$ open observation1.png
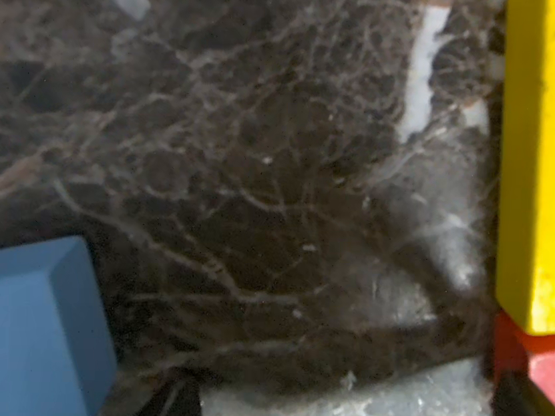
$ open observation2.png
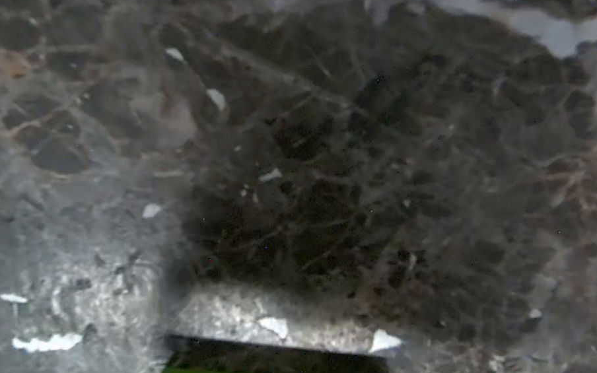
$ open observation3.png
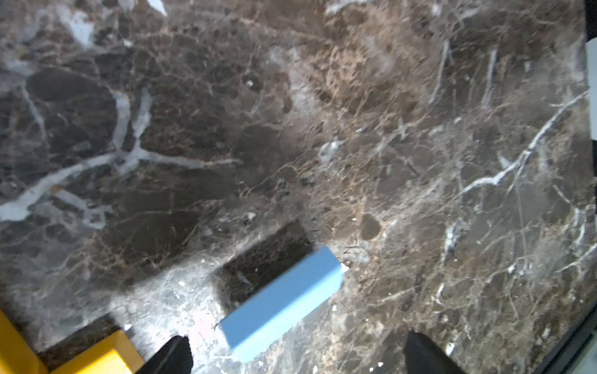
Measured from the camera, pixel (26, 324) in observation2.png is 4.4 inches away.
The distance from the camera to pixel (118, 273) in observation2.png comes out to 4.3 inches.
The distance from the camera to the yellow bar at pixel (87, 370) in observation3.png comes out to 3.8 inches.
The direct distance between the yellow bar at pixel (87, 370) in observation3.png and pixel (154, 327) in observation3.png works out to 1.0 inches.
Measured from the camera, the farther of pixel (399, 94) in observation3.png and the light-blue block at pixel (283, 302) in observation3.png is pixel (399, 94) in observation3.png.
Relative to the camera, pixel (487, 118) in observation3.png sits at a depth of 8.1 inches.
